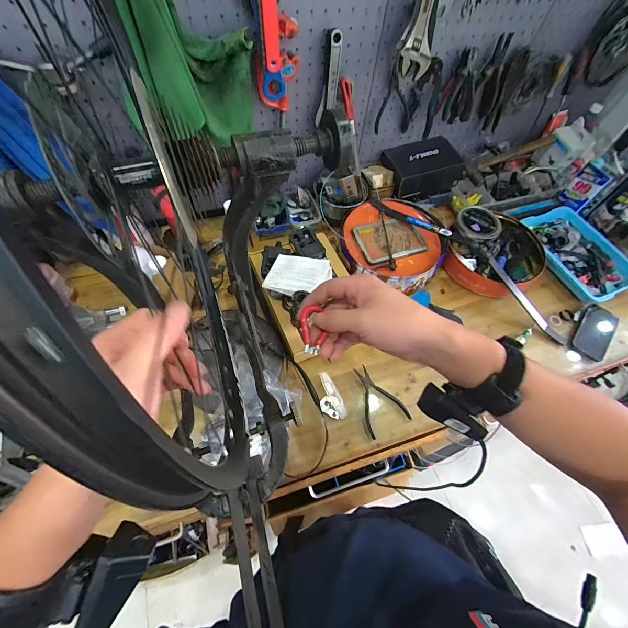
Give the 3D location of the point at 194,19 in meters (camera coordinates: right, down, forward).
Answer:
(-0.226, -0.557, 0.585)

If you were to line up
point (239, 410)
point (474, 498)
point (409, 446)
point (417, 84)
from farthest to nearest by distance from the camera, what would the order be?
point (474, 498), point (417, 84), point (409, 446), point (239, 410)

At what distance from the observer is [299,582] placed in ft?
1.001

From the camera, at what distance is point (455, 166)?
91.0cm

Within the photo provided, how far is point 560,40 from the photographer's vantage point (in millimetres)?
813

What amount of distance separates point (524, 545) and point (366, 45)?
189.9 cm

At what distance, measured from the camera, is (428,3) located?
612mm

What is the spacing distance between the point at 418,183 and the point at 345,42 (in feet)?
1.368

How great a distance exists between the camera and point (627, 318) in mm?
1103

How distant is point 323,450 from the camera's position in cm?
65.5

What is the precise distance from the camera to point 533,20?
2.436ft

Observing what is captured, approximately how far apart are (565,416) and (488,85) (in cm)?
94.8

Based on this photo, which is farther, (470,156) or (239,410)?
(470,156)

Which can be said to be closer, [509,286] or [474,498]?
[509,286]

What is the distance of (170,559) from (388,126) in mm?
1518

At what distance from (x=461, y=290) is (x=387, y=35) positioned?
25.37 inches

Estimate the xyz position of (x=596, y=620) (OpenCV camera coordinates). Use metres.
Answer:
(1.101, 1.195, 1.207)

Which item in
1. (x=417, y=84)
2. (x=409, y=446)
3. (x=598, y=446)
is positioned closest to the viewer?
(x=598, y=446)

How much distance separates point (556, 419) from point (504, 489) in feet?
4.893

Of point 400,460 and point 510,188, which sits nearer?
point 400,460

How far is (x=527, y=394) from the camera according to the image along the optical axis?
27.6cm

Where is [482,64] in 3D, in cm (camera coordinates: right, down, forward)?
(43.8, -64.7, 80.4)

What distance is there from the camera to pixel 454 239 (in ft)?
2.992
